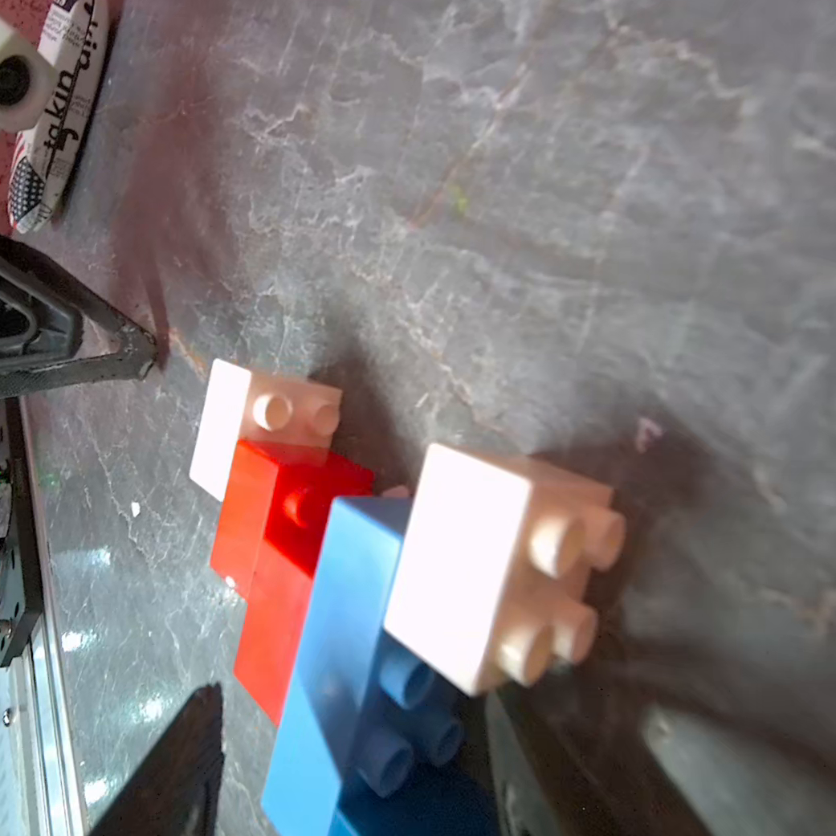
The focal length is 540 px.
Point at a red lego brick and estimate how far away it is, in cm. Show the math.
Position in the image: (282, 585)
Edges: (254, 699), (288, 557)
Size in the image = √((288 − 254)² + (699 − 557)²) = 146 px
Physical size ≈ 3.3 cm
Depth = focal length × physical size / size in the image = 540 × 3.3 / 146 = 12.2 cm
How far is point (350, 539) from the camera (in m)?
0.10
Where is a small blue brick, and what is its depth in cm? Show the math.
Position in the image: (367, 722)
Edges: (293, 671), (452, 709)
Size in the image = √((452 − 293)² + (709 − 671)²) = 163 px
Physical size ≈ 3.2 cm
Depth = focal length × physical size / size in the image = 540 × 3.2 / 163 = 10.6 cm
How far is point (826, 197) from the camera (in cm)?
8.1
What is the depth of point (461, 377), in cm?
12.6
